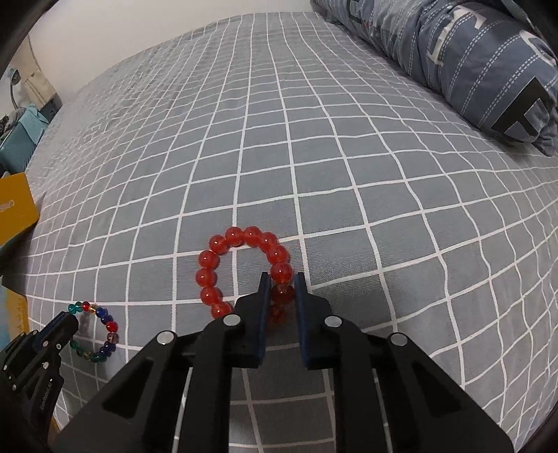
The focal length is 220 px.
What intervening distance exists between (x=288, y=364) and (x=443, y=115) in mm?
377

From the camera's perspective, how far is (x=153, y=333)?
0.399ft

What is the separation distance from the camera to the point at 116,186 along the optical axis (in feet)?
0.675

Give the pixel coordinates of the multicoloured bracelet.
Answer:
(104, 327)

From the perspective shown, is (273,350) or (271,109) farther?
(271,109)

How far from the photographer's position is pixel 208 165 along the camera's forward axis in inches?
7.90

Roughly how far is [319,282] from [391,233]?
64 mm

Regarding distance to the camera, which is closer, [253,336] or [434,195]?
[253,336]

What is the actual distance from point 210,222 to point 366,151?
157mm

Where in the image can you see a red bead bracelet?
[237,240]

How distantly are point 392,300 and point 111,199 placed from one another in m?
0.302

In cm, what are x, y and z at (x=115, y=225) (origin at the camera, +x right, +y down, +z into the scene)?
(-17.8, 0.0, 17.3)

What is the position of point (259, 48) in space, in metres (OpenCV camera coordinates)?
(-0.067, -0.468, 0.419)

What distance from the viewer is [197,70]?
389 millimetres

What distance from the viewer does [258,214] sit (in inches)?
6.45

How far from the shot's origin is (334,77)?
0.297 metres

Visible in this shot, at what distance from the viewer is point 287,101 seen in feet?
0.841

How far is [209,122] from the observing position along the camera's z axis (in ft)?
0.820

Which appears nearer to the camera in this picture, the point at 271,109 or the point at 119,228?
the point at 119,228
